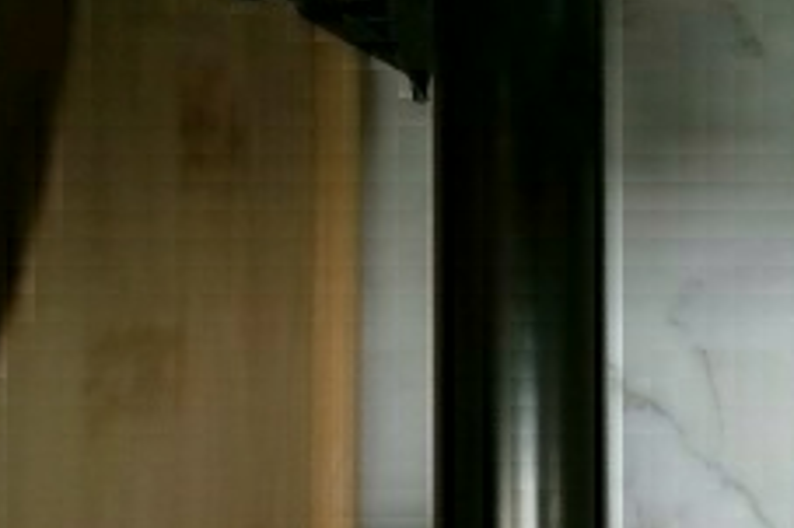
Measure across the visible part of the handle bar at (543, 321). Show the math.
Actual span: about 1.9 cm
Edges: (438, 321), (603, 321)
Span in pixels = 603 - 438 = 165 px
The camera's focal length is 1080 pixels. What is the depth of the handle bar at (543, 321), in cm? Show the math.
Distance = focal length * actual span / span in pixels = 1080 * 1.9 / 165 = 12.4 cm
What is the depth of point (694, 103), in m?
0.21
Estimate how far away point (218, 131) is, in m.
0.16
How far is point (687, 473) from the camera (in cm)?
20.8
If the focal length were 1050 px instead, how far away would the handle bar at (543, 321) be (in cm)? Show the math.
Distance = focal length * actual span / span in pixels = 1050 * 1.9 / 165 = 12.1 cm
